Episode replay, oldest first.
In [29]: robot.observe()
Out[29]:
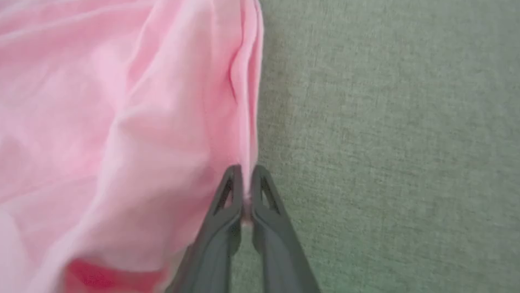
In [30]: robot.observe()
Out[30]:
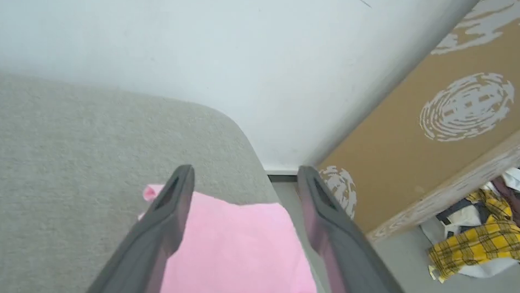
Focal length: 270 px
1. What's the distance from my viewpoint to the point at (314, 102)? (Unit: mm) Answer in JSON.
{"estimate_mm": 728}
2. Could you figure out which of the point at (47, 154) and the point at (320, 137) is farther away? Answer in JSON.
{"estimate": "point at (320, 137)"}
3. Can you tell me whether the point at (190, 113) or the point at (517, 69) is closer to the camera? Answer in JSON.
{"estimate": "point at (190, 113)"}
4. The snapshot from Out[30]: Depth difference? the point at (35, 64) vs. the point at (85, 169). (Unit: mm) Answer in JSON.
{"estimate_mm": 137}
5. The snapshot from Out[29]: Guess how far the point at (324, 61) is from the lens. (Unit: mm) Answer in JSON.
{"estimate_mm": 153}
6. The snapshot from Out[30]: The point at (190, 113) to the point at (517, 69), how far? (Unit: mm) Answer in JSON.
{"estimate_mm": 659}
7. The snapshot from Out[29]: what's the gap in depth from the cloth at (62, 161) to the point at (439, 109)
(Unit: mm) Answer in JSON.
{"estimate_mm": 29}
